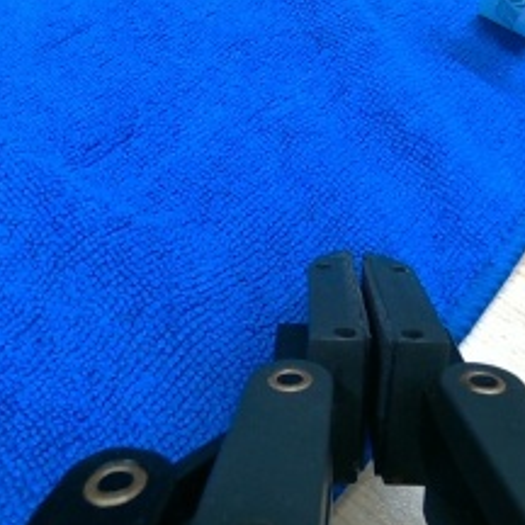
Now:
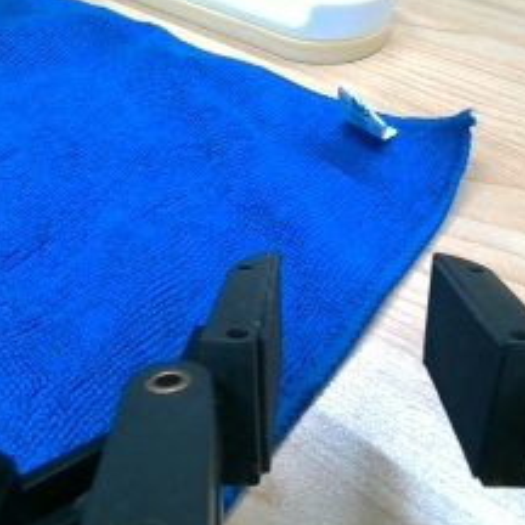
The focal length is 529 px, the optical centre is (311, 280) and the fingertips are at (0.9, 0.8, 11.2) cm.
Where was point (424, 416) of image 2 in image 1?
out of view
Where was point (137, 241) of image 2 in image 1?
[243, 153]
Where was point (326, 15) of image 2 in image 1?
out of view
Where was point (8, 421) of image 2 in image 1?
[108, 339]
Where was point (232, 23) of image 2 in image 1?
out of view
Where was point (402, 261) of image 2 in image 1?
out of view
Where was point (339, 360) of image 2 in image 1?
[486, 303]
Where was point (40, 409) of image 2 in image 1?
[145, 330]
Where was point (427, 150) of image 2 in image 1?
out of view
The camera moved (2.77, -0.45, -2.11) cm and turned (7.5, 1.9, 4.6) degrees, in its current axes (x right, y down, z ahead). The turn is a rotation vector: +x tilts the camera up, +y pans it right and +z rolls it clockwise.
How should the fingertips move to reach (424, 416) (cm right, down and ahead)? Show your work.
In image 1: out of view, so can't triangulate
Depth ≈ 13.2 cm
Right of the camera = (x − centre x) × depth / focal length = (424 − 311) × 13.2 / 529 = 2.8 cm
Down from the camera = (y − centre y) × depth / focal length = (416 − 280) × 13.2 / 529 = 3.4 cm
From the fingertips = (right, down, depth) − fingertips = (2.8, 3.4, 13.2) − (0.9, 0.8, 11.2) = (1.9, 2.6, 2.0) cm
Is that point where the fingertips would close? no
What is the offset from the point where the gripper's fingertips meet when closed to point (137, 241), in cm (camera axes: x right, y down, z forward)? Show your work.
In image 1: (243, 153)
Lens distortion: small
Corrected for the turn = (243, 153) rotated by (-7.5, -1.9, -4.6) degrees = (220, 230)
Disparity in x = 220 − 137 = 83 px
Pixels from centre = 220 − 311 = -91 px
Depth = (focal length × move right − pixels from centre × move ahead) / disparity = (529 × 2.77 − (-91) × (-2.11)) / 83 = (1465.33 − 192.01) / 83 = 1273.32 / 83 = 15.3 cm
Right of the camera = (x − centre x) × depth / focal length = (137 − 311) × 15.3 / 529 = -5.0 cm
Down from the camera = (y − centre y) × depth / focal length = (241 − 280) × 15.3 / 529 = -1.1 cm
From the fingertips = (right, down, depth) − fingertips = (-5.0, -1.1, 15.3) − (0.9, 0.8, 11.2) = (-5.9, -1.9, 4.1) cm
Is that point where the fingertips would close? no
